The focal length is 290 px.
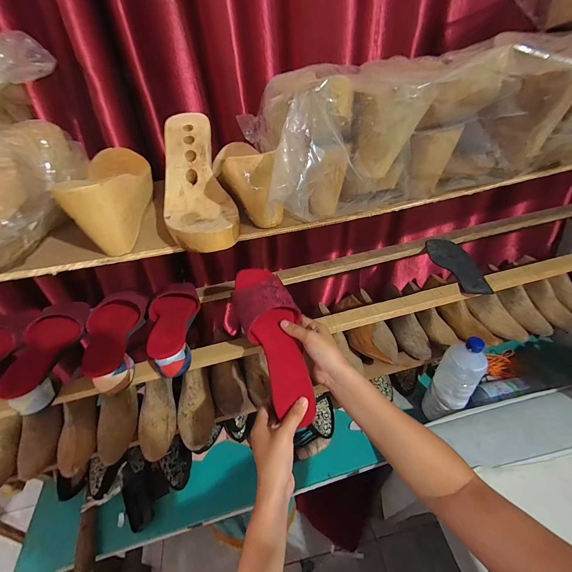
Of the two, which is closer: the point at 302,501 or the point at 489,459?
the point at 489,459

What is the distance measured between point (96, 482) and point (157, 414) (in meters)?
0.261

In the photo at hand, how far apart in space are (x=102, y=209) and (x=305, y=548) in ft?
4.489

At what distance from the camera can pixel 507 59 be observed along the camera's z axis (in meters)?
0.249

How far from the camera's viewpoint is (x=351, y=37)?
1.641 ft

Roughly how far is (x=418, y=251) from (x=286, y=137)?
0.549 metres

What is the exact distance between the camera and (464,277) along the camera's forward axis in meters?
0.571

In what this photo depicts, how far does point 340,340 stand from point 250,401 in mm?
255

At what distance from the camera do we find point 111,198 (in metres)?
0.264

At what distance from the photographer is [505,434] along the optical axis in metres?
0.635

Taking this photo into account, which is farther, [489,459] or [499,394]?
[499,394]

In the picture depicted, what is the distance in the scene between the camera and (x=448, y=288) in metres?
0.543

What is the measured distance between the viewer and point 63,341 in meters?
0.497

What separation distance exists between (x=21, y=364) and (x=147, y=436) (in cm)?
26.4

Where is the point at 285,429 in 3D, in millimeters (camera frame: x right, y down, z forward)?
(-1, 179, 356)

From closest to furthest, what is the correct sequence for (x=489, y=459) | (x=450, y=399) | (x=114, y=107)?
(x=114, y=107)
(x=489, y=459)
(x=450, y=399)

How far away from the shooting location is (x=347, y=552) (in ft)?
3.496

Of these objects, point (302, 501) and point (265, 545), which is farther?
point (302, 501)

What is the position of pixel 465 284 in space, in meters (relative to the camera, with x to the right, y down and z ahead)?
(0.353, -0.003, 0.562)

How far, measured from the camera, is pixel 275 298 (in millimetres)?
433

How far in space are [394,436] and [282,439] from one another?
14.5 cm

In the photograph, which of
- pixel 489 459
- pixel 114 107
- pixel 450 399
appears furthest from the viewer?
pixel 450 399

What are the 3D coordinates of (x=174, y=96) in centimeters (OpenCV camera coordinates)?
(-20.8, -35.1, 53.2)
